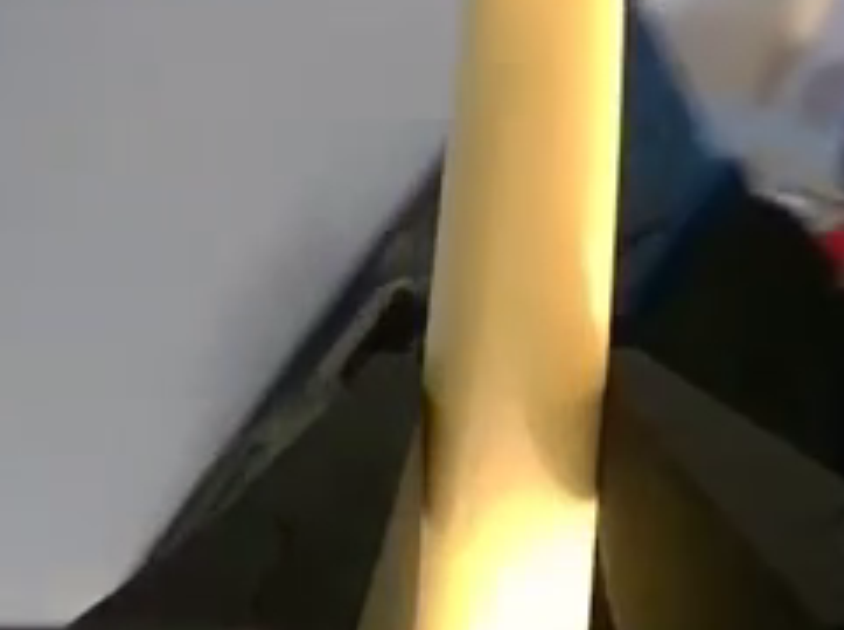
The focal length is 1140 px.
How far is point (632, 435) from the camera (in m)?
0.089
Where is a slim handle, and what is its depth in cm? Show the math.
Pixel: (530, 183)
Edge pixels: (430, 354), (604, 366)
Size in the image = √((604 - 430)² + (366 - 354)²) = 174 px
True size ≈ 1.5 cm
Distance = focal length · true size / size in the image = 1140 · 1.5 / 174 = 9.8 cm
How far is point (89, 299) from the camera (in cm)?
26.0
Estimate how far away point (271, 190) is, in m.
0.298
